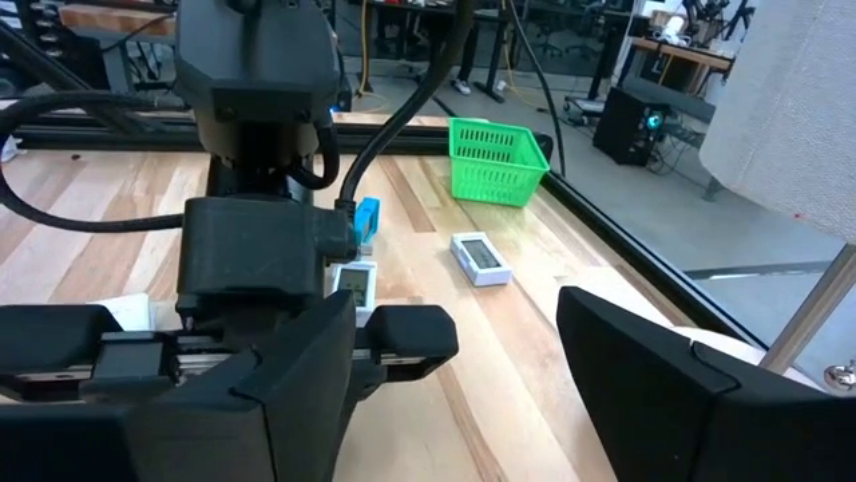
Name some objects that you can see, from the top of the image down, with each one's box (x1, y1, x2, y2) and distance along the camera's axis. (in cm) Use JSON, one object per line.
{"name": "white table lamp", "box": [700, 0, 856, 374], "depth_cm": 15.5}
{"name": "black computer tower", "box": [593, 87, 670, 166], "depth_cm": 311.2}
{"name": "green plastic basket", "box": [449, 118, 548, 206], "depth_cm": 48.5}
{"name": "white digital thermometer", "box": [451, 233, 512, 287], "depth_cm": 38.3}

